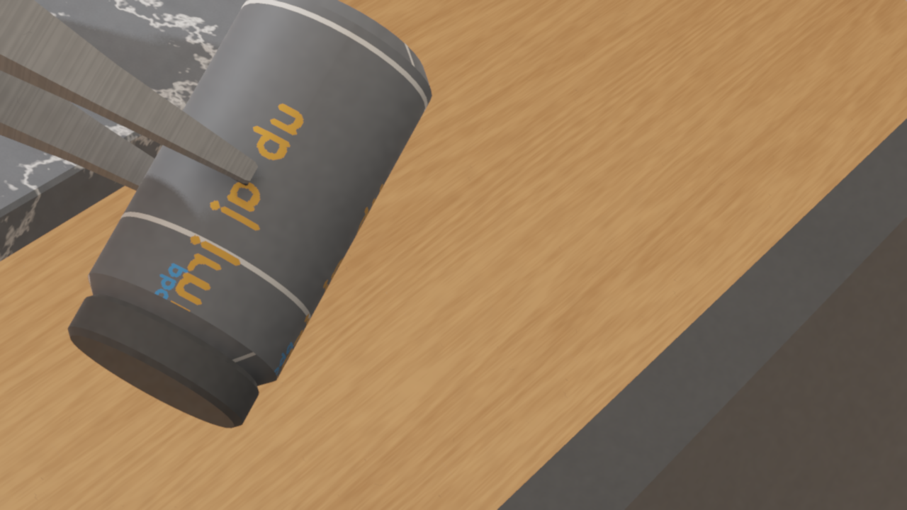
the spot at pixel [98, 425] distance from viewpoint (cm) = 247
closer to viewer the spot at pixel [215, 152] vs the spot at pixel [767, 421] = spot at pixel [767, 421]
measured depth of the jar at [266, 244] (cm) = 84
